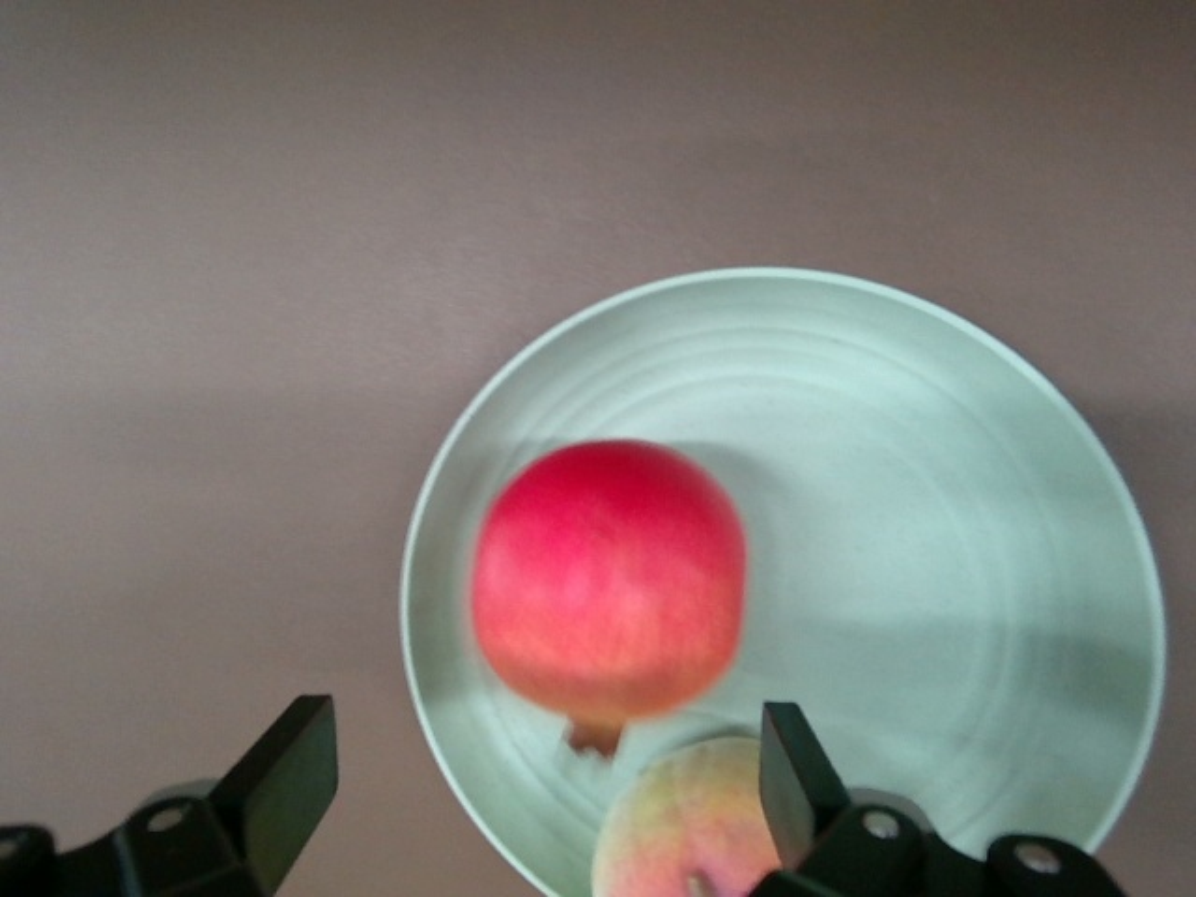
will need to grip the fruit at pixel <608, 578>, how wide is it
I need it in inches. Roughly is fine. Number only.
3
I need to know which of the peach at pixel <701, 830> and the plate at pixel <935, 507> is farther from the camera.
plate
